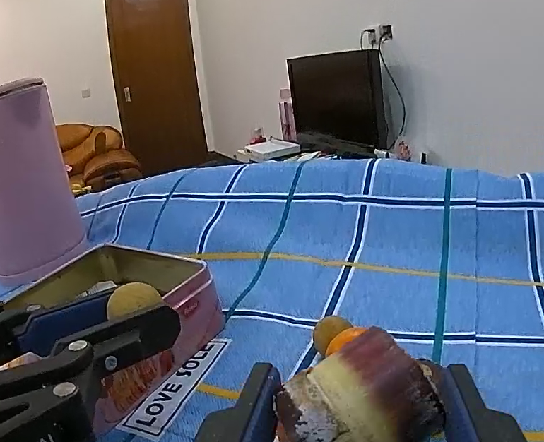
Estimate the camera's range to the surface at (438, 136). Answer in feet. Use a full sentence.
The surface at (438, 136) sits 5.3ft from the camera.
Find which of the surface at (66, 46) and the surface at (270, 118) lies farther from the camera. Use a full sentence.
Out of the surface at (66, 46) and the surface at (270, 118), the one further from the camera is the surface at (66, 46).
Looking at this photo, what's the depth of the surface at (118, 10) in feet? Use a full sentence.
The camera is separated from the surface at (118, 10) by 12.6ft.
